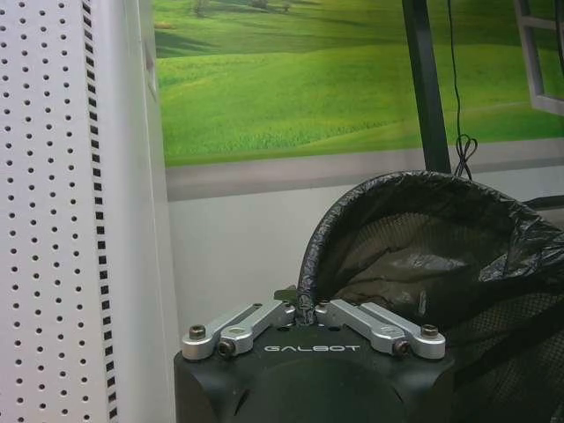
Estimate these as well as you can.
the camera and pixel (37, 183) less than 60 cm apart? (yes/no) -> Yes.
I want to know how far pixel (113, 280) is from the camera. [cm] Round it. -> Roughly 32 cm.
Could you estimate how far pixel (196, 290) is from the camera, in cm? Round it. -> Roughly 80 cm.
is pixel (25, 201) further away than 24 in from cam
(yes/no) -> No.
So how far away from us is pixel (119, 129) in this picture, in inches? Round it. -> Roughly 14 in.
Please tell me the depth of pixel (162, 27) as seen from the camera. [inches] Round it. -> Roughly 33 in.
